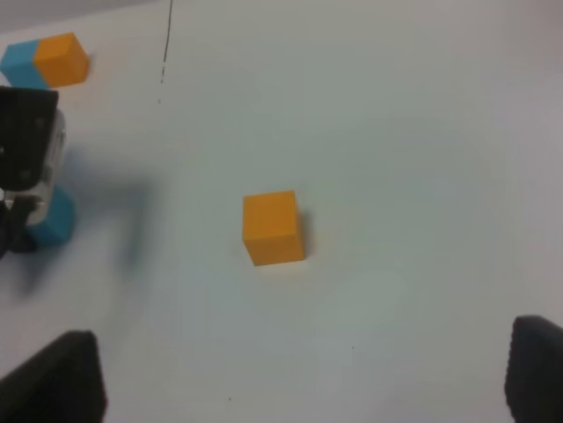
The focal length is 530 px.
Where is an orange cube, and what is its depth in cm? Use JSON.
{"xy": [274, 227], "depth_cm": 33.2}
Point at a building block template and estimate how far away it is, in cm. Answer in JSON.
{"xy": [44, 60], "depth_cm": 48.3}
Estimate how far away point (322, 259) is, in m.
0.356
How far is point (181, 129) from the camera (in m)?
0.452
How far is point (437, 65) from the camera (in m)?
0.474
